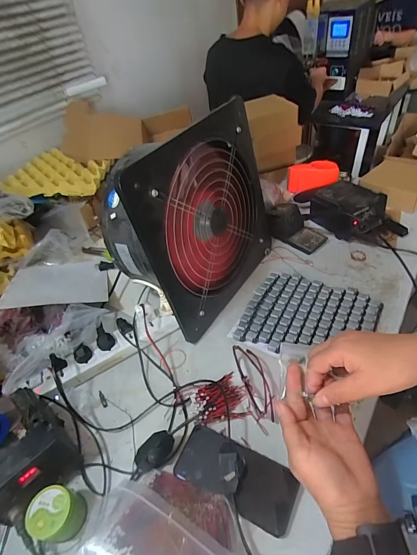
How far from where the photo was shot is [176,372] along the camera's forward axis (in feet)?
1.936

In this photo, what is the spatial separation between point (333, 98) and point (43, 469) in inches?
71.66

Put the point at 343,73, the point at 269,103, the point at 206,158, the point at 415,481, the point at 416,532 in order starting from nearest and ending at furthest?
the point at 416,532
the point at 415,481
the point at 206,158
the point at 269,103
the point at 343,73

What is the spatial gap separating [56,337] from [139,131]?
868 millimetres

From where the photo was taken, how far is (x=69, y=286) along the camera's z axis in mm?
743

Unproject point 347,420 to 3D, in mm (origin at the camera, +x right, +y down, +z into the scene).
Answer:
(150, 156, 341)

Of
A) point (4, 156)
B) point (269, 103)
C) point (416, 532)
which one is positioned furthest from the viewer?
point (4, 156)

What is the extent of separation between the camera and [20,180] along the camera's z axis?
963 millimetres

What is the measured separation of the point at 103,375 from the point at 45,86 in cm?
95.4

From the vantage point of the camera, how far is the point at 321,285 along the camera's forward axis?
2.206 ft

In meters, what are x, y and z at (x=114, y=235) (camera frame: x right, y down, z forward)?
(-0.167, -0.074, 0.580)

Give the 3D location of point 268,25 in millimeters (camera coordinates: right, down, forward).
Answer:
(212, -886, 1156)

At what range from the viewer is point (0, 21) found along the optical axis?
89.8 centimetres

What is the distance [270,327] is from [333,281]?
19.1 centimetres

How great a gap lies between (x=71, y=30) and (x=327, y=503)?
1.382 meters

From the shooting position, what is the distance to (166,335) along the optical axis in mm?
639

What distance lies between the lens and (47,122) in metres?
1.091

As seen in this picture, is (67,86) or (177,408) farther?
(67,86)

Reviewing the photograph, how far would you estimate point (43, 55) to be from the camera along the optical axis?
1.013 m

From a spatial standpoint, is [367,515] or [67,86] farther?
[67,86]

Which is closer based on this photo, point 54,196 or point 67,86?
point 54,196

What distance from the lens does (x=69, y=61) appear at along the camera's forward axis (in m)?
1.090

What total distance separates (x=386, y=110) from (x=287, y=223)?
1.225m
